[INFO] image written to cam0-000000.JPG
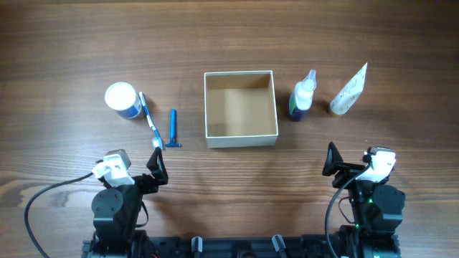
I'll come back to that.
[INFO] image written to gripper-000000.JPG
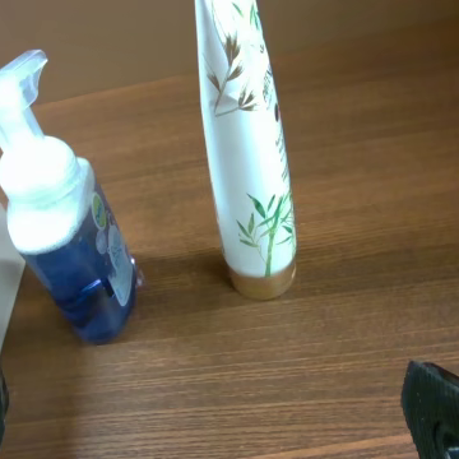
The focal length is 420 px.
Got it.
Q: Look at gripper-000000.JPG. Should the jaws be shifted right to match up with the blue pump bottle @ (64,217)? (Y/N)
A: N.
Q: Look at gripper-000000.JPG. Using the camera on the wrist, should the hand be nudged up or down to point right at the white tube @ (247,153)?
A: up
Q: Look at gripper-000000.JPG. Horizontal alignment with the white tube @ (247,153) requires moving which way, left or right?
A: right
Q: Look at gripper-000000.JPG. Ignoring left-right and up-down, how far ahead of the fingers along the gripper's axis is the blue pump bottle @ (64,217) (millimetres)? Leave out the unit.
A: 129
